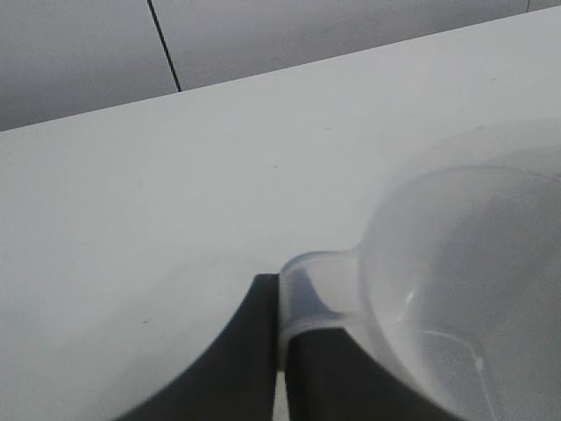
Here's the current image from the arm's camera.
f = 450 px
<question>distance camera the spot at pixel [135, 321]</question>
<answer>The camera is 24.0cm from the spot at pixel [135, 321].</answer>
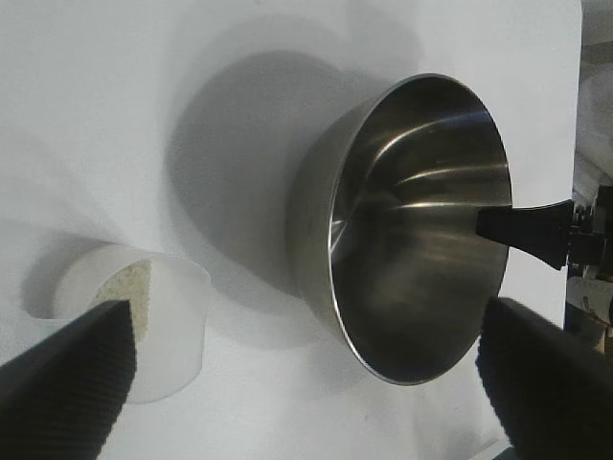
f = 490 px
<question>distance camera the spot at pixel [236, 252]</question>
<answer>The camera is 35.4cm from the spot at pixel [236, 252].</answer>
